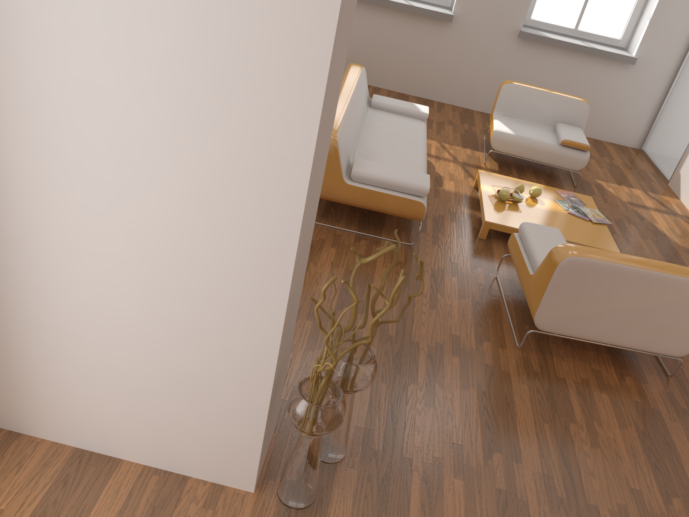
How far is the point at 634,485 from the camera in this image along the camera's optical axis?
264 cm

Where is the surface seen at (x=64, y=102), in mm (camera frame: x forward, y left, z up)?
(1560, 733, 407)

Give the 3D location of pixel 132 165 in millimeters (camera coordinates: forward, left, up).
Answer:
(1623, 575, 252)

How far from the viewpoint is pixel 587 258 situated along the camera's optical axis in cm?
298

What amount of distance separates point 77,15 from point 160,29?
0.68 ft

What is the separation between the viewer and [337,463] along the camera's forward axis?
2.43m

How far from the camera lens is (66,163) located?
165cm

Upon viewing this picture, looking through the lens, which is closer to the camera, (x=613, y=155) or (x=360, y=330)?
(x=360, y=330)

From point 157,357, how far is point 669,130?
6525mm

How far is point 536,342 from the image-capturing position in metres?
3.42

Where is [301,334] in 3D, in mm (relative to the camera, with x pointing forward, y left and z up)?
(3074, 224, -390)

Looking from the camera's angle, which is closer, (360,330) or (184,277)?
(184,277)

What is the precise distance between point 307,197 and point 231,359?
2.06 ft

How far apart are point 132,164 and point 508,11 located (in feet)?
20.2

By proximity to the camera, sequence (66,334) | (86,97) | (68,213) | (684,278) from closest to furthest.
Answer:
(86,97) → (68,213) → (66,334) → (684,278)

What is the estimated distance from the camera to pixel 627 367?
11.1 feet

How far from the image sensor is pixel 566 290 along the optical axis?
10.1ft

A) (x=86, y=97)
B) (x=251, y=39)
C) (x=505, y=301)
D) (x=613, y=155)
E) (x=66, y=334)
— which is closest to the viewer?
(x=251, y=39)

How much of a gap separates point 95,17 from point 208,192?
0.50 m

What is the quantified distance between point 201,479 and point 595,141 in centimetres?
647

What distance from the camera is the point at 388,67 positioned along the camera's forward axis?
7200 mm

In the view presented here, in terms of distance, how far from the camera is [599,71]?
688cm

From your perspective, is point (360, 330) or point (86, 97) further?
point (360, 330)
